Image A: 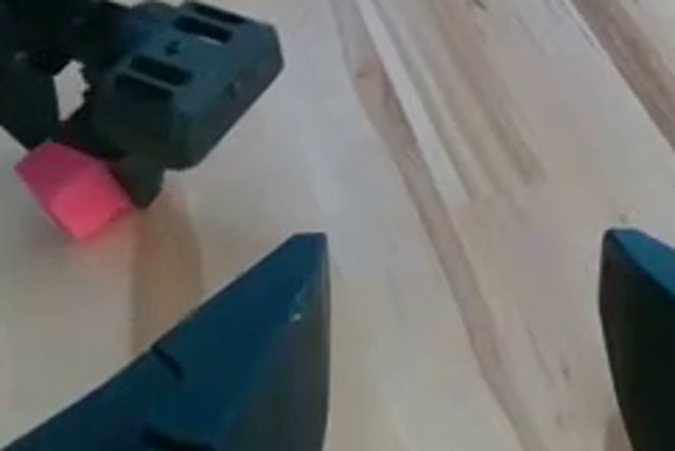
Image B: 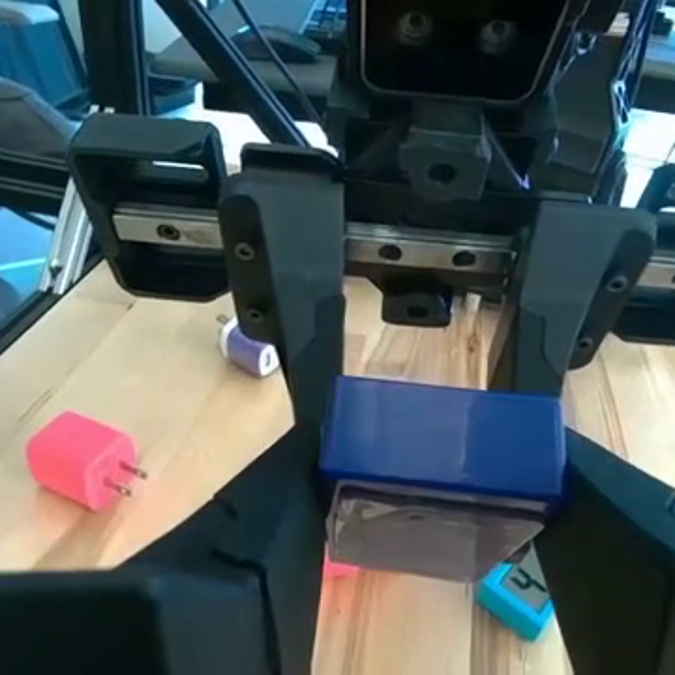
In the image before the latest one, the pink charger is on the left.
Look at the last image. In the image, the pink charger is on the left.
